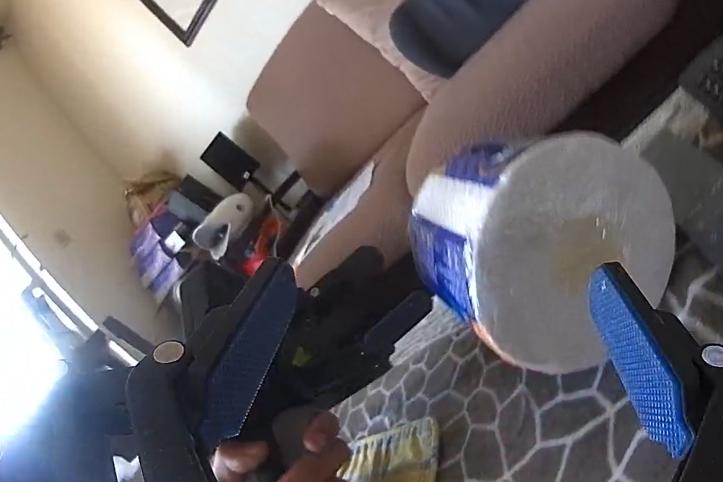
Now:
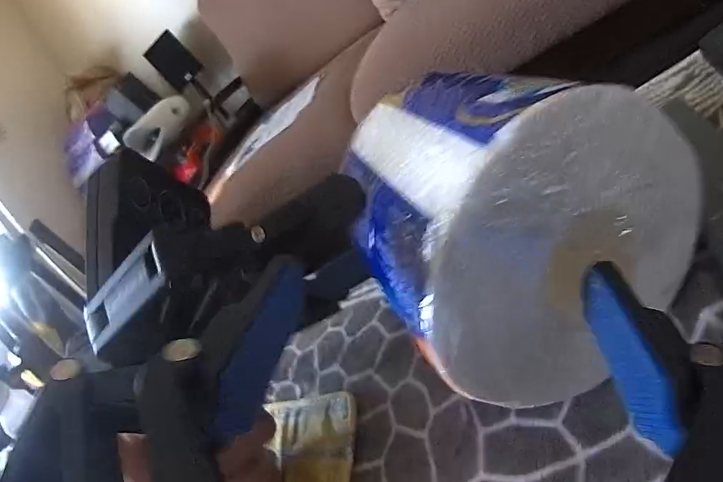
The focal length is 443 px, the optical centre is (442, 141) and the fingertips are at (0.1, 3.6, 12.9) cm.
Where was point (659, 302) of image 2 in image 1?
[653, 283]
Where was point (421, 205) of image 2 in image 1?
[462, 233]
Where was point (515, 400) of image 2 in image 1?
[551, 362]
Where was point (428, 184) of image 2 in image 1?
[464, 219]
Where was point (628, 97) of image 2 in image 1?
[588, 137]
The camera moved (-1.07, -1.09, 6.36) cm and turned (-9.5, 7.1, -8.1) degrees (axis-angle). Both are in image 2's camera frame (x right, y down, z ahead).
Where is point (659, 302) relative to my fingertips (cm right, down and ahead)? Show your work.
In image 1: (653, 283)
Lens distortion: large, but it has little effect on this depth
Corrected for the turn = (653, 283) rotated by (9.5, -7.1, 8.1) degrees = (567, 223)
Shift in x = 567 - 659 = -92 px
Pixels from centre = 567 - 442 = 125 px
Depth = (focal length · move right - pixels from centre · move ahead) / shift = (443 · (-1.07) - 125 · 6.36) / (-92) = (-474.01 - 795) / (-92) = -1269.01 / (-92) = 13.8 cm
Right of the camera ≈ 7.8 cm
Down from the camera ≈ 5.8 cm
Offset = (right, down, depth) - fingertips = (7.8, 5.8, 13.8) - (0.1, 3.6, 12.9) = (7.7, 2.2, 0.9) cm
Would closing now pinch that exact spot? no
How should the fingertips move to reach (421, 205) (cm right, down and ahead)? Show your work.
In image 1: (462, 233)
Lens distortion: small
Corrected for the turn = (462, 233) rotated by (9.5, -7.1, 8.1) degrees = (399, 157)
Shift in y = 157 - 205 = -48 px
Pixels from centre = 157 - 141 = 16 px
Depth = (focal length · move down - pixels from centre · move ahead) / shift = (443 · (-1.09) - 16 · 6.36) / (-48) = (-482.87 - 101.76) / (-48) = -584.63 / (-48) = 12.2 cm
Right of the camera = (x - centre x) · depth / focal length = (421 - 442) · 12.2 / 443 = -0.6 cm
Down from the camera = (y - centre y) · depth / focal length = (205 - 141) · 12.2 / 443 = 1.8 cm
Offset = (right, down, depth) - fingertips = (-0.6, 1.8, 12.2) - (0.1, 3.6, 12.9) = (-0.7, -1.8, -0.7) cm
Would closing now pinch that exact spot? no
